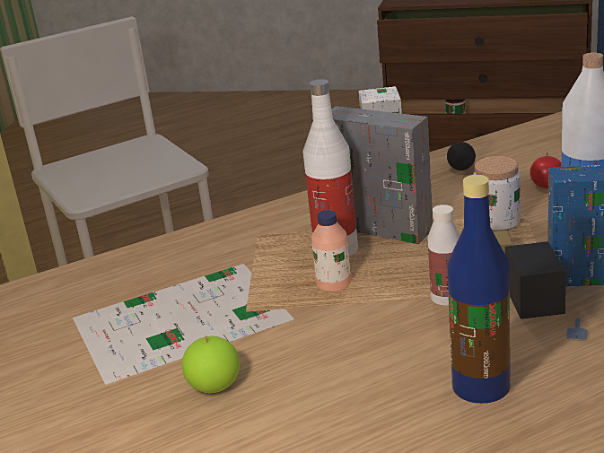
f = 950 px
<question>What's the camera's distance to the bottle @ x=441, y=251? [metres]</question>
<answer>1.40 m</answer>
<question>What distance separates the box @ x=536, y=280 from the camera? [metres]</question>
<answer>1.36 m</answer>
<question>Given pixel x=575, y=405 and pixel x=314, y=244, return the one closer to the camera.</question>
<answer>pixel x=575, y=405</answer>
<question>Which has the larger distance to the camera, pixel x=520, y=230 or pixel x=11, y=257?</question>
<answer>pixel x=11, y=257</answer>
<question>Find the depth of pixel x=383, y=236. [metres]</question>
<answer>1.65 m</answer>
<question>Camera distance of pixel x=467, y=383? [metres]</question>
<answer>1.22 m</answer>
